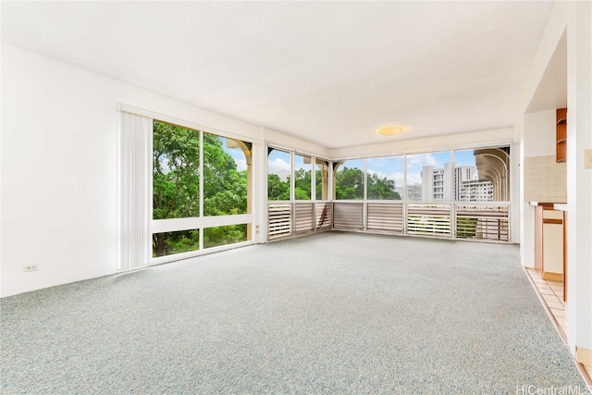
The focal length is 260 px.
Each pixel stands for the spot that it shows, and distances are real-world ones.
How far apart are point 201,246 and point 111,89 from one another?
2665 millimetres

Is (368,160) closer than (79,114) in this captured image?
No

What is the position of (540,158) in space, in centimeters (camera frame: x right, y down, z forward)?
(324, -51, 350)

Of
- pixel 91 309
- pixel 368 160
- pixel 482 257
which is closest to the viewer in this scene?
pixel 91 309

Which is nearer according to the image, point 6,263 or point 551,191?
point 6,263

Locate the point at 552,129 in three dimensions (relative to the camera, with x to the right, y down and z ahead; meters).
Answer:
(3.35, -0.88, 3.45)

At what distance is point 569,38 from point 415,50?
1.28 m

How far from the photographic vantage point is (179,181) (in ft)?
16.2

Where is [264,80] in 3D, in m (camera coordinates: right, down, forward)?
(-0.42, -1.55, 3.49)

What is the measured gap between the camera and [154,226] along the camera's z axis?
389 cm

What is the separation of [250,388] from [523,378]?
141 cm

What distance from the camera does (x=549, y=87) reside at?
276cm

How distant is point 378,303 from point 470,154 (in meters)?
5.55

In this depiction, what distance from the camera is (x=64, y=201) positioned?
3.04 m

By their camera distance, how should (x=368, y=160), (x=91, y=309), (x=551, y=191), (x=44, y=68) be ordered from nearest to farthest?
(x=91, y=309)
(x=44, y=68)
(x=551, y=191)
(x=368, y=160)

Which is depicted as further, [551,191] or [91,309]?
[551,191]

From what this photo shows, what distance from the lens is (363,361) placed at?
60.7 inches

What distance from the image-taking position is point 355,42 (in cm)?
261

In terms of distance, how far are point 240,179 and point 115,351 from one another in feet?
14.2

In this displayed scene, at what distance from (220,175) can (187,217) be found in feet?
4.44

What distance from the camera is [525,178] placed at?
11.7ft

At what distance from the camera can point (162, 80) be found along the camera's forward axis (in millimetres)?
3518

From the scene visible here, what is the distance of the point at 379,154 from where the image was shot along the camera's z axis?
7.43 m
